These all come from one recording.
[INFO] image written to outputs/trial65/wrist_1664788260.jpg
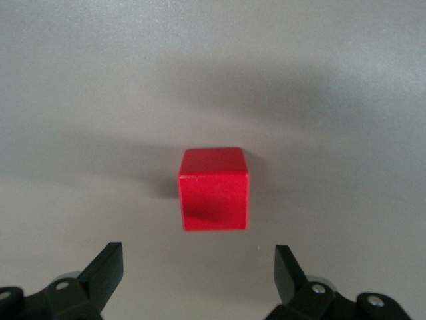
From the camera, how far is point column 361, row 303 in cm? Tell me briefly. Around 9.5 centimeters.
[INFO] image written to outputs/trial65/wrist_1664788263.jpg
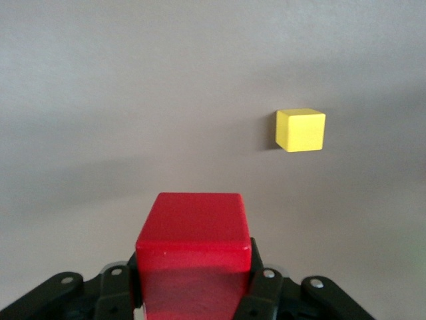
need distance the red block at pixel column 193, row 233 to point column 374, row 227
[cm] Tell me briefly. Somewhere around 47.5 centimeters.
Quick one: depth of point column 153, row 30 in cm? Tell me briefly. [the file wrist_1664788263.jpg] Close to 32.7 centimeters.
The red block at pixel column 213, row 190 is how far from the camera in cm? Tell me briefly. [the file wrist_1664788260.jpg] The red block at pixel column 213, row 190 sits about 18.4 centimeters away.
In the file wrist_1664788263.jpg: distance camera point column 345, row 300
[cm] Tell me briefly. 9.6 centimeters, roughly.
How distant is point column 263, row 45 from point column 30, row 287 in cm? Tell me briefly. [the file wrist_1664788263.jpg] It's about 54.8 centimeters.
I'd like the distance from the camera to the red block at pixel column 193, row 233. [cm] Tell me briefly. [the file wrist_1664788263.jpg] Depth: 11.8 centimeters.
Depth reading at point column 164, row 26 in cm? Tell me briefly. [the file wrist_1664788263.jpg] 32.6 centimeters, roughly.
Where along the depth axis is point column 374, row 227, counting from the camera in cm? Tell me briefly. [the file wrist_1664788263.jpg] 47.2 centimeters.
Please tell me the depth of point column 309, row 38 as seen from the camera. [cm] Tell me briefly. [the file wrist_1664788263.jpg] Looks like 34.9 centimeters.
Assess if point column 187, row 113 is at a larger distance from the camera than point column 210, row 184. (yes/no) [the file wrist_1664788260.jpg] Yes.
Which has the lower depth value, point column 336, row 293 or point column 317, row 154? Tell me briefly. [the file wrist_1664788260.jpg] That's point column 336, row 293.
